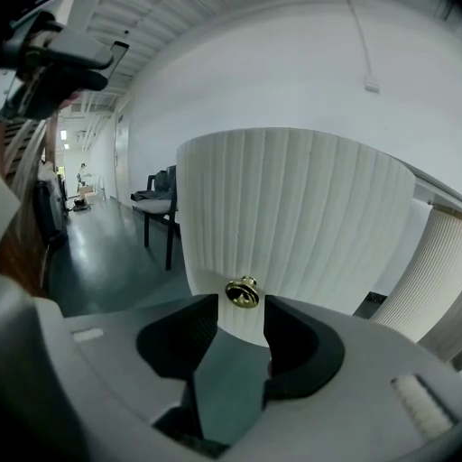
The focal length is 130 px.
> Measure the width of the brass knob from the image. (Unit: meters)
0.023m
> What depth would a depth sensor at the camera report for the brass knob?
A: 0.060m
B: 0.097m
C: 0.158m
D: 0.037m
B: 0.097m
